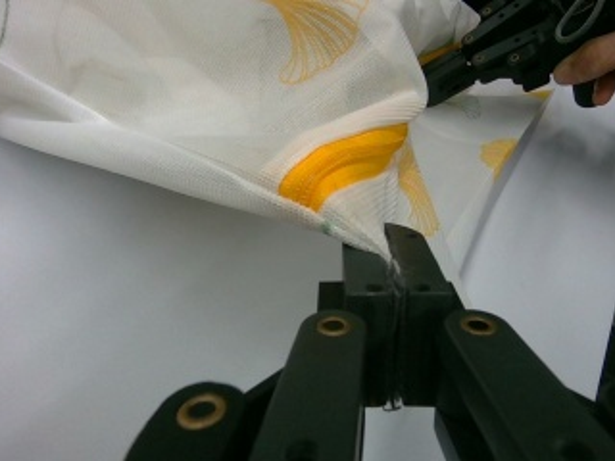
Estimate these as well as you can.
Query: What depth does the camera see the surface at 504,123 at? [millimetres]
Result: Roughly 318 millimetres.
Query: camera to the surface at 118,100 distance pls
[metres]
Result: Looks like 0.208 metres.
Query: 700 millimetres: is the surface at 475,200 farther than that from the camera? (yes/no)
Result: No
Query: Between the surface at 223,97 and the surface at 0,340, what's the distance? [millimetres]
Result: Looks like 140 millimetres.
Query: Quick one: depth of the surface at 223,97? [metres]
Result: About 0.203 metres from the camera.
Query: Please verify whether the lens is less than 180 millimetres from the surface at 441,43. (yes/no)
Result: No
